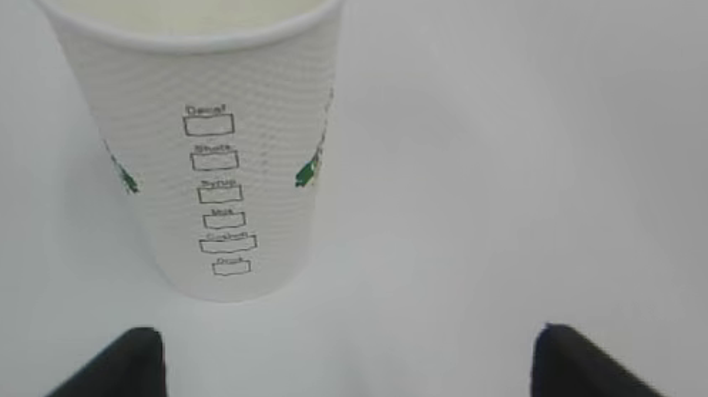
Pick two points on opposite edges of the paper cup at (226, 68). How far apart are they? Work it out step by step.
Actual span ≈ 7.2 cm
Opposite edges: (99, 129), (341, 15)
Span in the image = √((341 − 99)² + (129 − 15)²) = 268 px
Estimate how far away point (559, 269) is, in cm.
25.9
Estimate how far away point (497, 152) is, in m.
0.304
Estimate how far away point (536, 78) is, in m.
0.342
